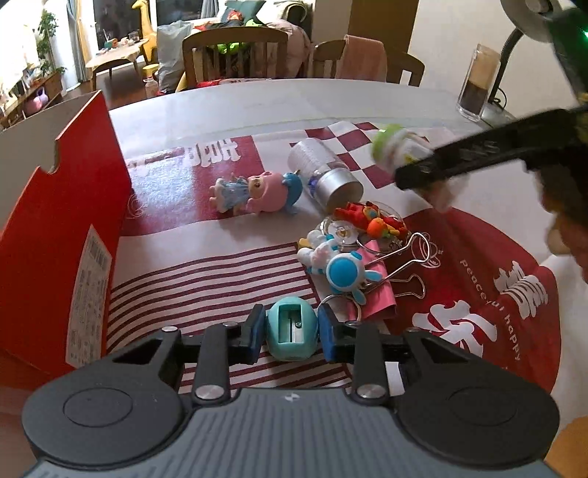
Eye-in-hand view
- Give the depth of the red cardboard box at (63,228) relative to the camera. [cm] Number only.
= 11.6
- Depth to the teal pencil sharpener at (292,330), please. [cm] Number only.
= 13.5
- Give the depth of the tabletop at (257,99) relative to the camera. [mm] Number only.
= 381
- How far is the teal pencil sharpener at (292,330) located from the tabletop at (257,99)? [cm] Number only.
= 36.8
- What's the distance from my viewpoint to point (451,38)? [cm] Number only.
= 66.3
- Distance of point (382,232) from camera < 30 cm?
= yes
